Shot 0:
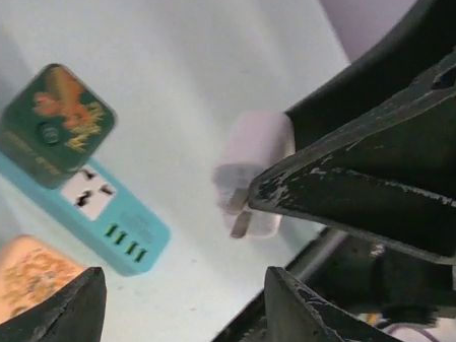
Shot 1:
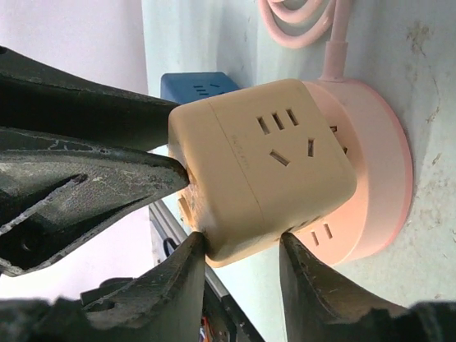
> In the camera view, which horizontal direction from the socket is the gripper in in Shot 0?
right
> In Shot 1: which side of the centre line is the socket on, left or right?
right
